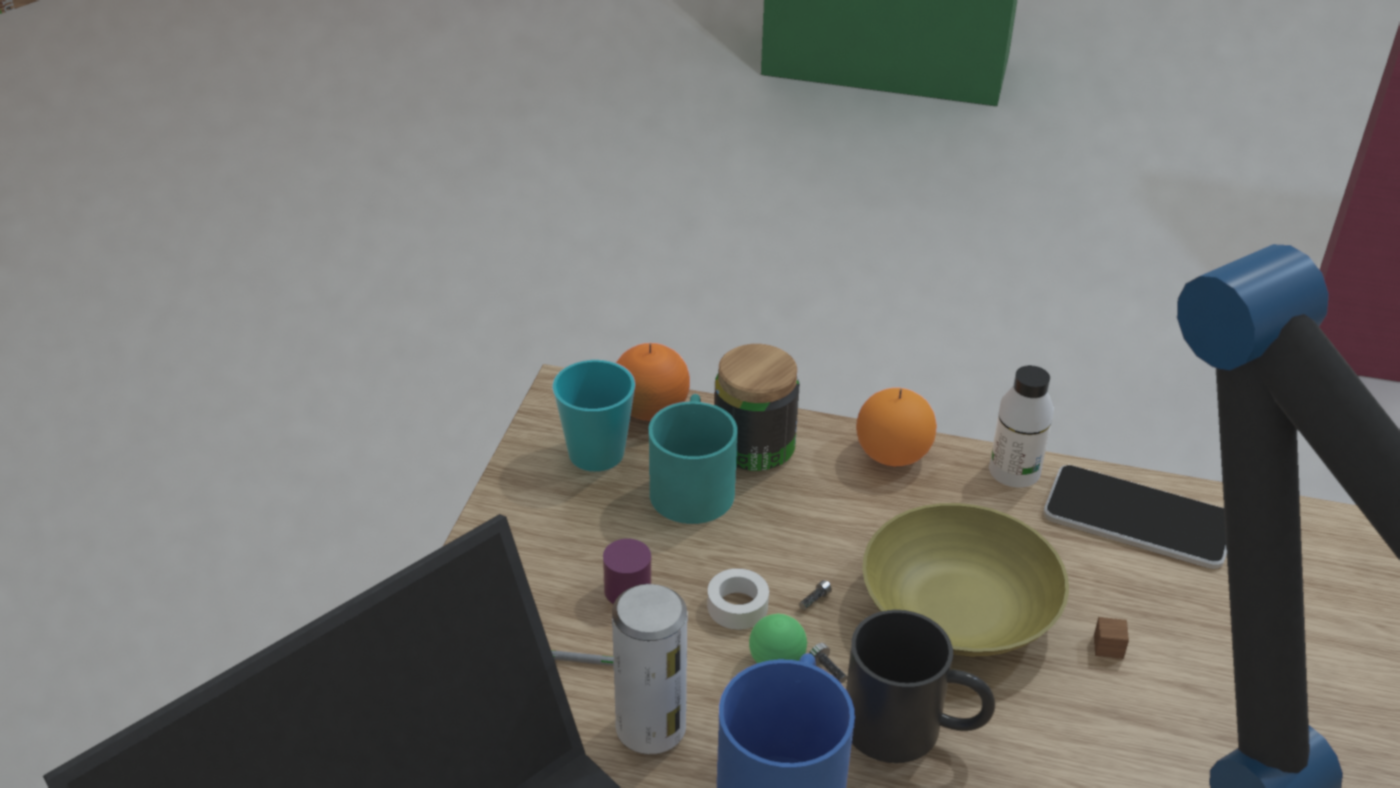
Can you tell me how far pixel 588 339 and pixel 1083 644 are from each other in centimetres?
176.7

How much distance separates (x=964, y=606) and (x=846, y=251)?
1.936 meters

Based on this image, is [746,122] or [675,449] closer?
[675,449]

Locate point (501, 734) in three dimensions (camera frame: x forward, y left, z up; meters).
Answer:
(1.081, 0.140, -0.239)

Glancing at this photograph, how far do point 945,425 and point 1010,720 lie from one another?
5.137ft

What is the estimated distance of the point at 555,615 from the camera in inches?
49.26

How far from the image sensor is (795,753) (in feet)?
3.722

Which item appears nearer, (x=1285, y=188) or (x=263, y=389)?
(x=263, y=389)

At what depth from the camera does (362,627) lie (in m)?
0.998

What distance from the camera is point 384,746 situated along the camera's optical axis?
1022 millimetres

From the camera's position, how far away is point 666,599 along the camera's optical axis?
1.085 metres

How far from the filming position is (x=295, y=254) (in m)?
3.103

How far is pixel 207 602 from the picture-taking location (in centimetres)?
236.6

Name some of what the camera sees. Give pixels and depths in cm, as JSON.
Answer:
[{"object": "phone", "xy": [1138, 516], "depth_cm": 133.8}, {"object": "ball", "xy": [777, 639], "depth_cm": 117.9}]

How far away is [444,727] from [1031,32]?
325.6 cm

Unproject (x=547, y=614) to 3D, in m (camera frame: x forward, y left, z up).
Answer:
(1.252, 0.124, -0.180)

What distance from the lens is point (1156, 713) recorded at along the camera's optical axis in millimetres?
1181

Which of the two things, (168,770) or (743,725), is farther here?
(743,725)
